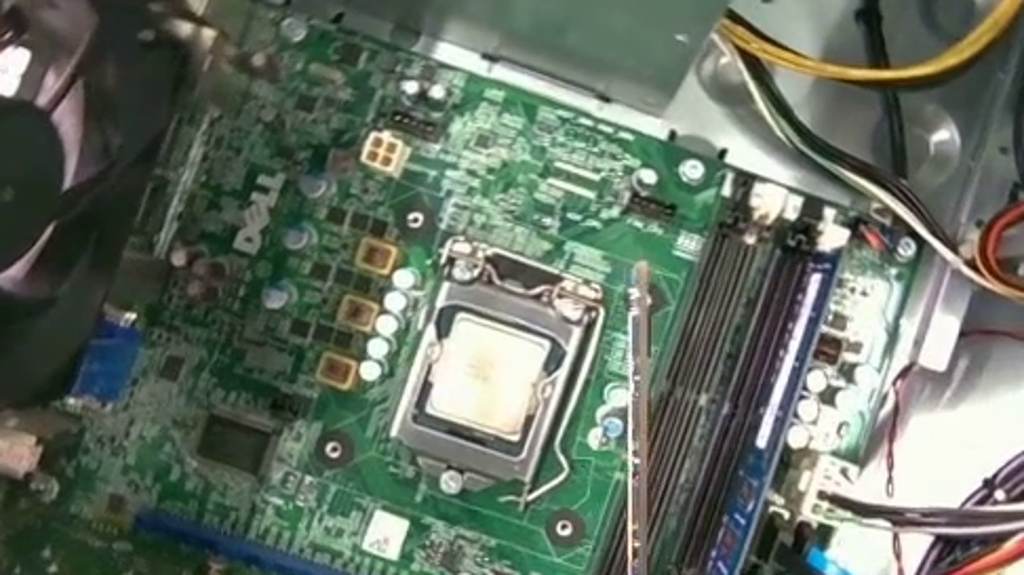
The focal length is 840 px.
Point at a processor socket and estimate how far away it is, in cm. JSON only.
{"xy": [496, 378], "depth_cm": 25.5}
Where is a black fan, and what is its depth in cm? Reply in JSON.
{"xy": [51, 72], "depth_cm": 17.4}
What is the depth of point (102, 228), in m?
0.206
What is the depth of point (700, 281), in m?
0.259
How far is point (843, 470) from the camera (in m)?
0.242
